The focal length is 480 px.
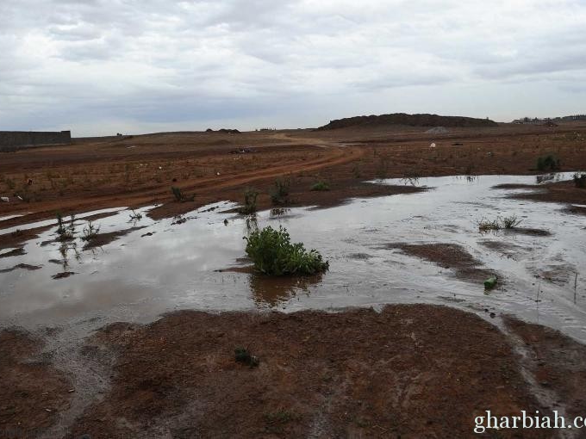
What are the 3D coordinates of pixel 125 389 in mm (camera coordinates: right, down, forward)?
(-1518, 1540, 4306)

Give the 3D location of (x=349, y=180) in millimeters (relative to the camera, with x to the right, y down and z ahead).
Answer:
(2204, -1539, 18962)

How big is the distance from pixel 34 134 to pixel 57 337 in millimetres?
55933

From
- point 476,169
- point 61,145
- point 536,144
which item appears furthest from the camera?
point 61,145

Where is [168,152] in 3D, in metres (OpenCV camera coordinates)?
(-10.55, -5.65, 40.38)

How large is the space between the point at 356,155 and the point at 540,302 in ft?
85.7

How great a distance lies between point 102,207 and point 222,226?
5.59 meters

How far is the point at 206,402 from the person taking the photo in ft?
13.4

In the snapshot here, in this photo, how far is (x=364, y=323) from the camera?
548 centimetres

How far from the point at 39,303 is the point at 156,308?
70.2 inches

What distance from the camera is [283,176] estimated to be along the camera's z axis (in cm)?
2092

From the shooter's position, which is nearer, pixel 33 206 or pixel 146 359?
pixel 146 359

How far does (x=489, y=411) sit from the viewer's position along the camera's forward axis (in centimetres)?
384

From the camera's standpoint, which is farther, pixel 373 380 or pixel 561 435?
pixel 373 380

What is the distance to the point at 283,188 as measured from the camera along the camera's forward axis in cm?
1477

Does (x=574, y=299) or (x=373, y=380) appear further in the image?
(x=574, y=299)

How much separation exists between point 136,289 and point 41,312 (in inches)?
50.9

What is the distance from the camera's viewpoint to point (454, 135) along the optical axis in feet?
190

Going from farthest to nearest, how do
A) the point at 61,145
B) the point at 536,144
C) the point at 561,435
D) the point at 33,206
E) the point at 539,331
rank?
the point at 61,145, the point at 536,144, the point at 33,206, the point at 539,331, the point at 561,435

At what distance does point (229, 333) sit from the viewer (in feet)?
17.6

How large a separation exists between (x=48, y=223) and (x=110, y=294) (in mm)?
6825

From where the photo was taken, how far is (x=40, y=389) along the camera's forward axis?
171 inches

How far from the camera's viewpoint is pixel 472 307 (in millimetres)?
5839
